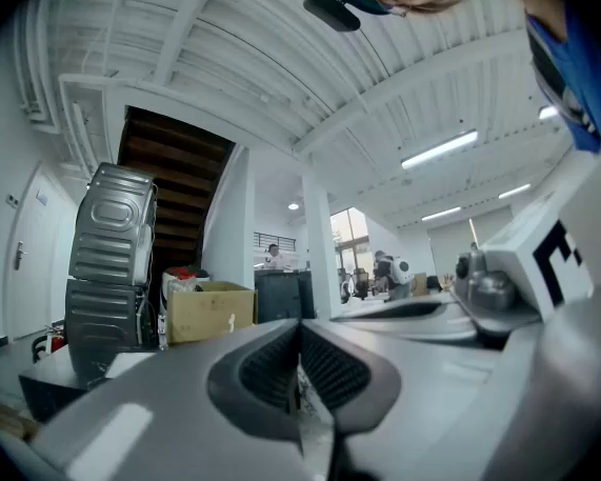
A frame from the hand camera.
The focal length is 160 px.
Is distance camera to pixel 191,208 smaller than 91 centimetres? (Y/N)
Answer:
N
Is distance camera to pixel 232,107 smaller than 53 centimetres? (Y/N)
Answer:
N
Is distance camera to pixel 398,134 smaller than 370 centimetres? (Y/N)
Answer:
Y
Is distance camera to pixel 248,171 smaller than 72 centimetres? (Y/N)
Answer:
N
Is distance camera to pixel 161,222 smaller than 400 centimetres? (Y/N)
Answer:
Y
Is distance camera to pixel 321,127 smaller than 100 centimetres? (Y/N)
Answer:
N
